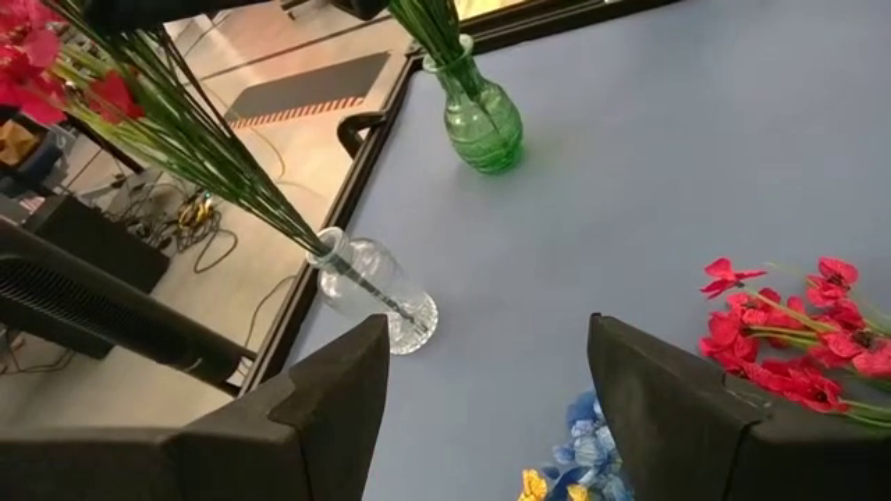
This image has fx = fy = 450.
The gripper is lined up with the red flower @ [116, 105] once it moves 17 centimeters to the left and 5 centimeters up.
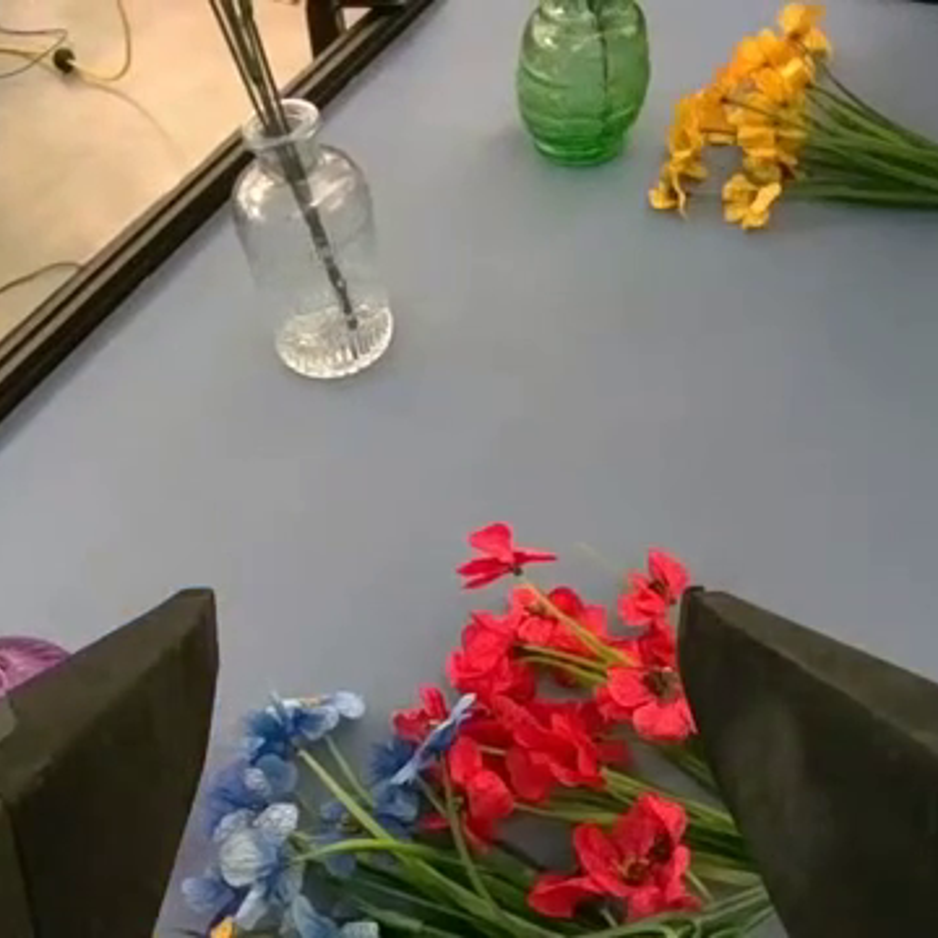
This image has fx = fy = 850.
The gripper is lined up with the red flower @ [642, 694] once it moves 8 centimeters to the right and 10 centimeters down.
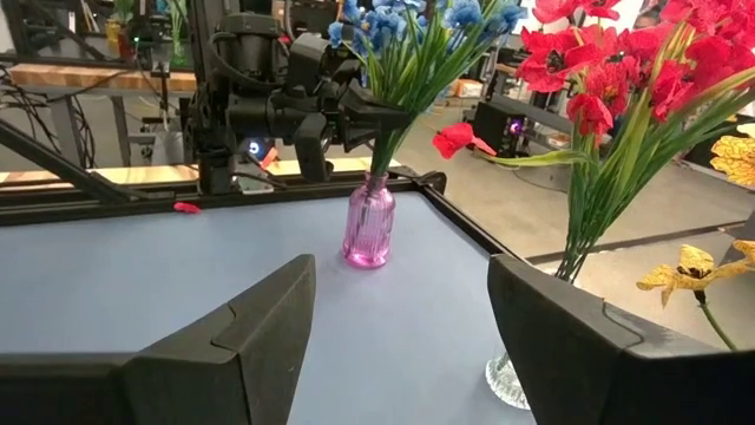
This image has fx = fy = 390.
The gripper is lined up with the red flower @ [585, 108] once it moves 10 centimeters to the right and 4 centimeters up.
